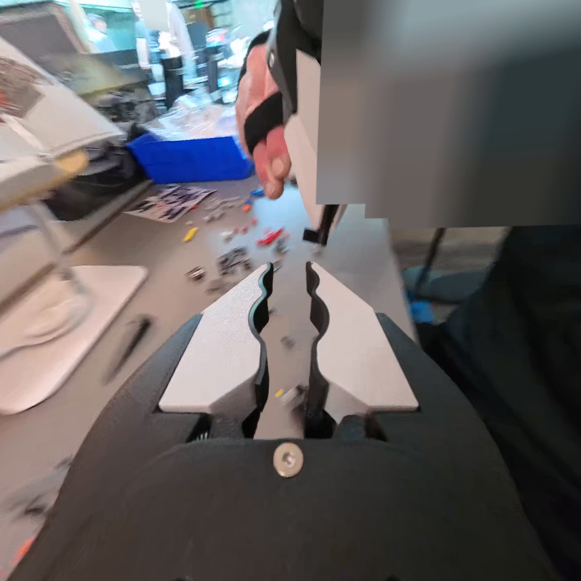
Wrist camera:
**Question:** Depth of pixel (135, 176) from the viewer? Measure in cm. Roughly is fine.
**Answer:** 67 cm

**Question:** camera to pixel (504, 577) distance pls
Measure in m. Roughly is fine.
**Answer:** 0.04 m

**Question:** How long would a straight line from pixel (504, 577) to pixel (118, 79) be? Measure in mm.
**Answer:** 890 mm

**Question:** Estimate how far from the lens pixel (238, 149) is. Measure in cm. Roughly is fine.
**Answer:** 56 cm

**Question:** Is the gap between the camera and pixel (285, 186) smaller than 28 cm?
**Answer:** No

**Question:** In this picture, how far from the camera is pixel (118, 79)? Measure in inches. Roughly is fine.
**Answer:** 23 in

